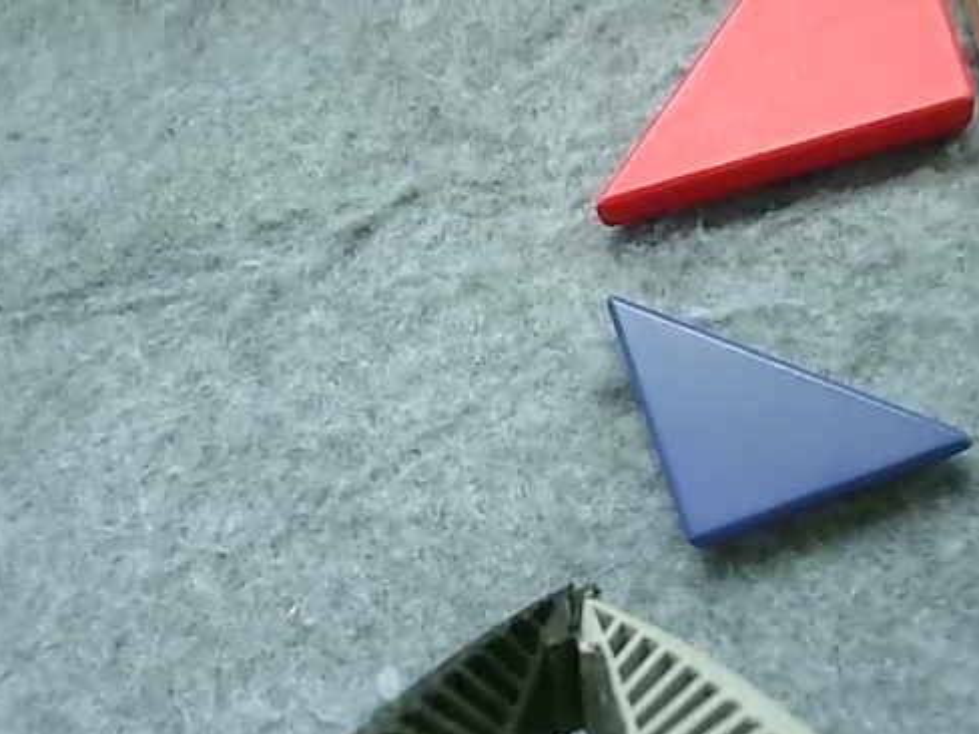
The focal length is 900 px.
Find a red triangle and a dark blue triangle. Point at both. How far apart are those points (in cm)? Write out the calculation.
Red triangle: pixel (801, 85), depth ≈ 16.2 cm
Dark blue triangle: pixel (761, 440), depth ≈ 14.6 cm
Difference across the image ≈ 6.5 cm
Depth difference = 16.2 − 14.6 = 1.6 cm
Straight-line distance = √(difference across the image² + depth difference²) = √(6.5² + 1.6²) = 6.7 cm
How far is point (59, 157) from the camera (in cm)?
22.0
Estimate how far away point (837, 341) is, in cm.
15.7
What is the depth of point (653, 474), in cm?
15.9
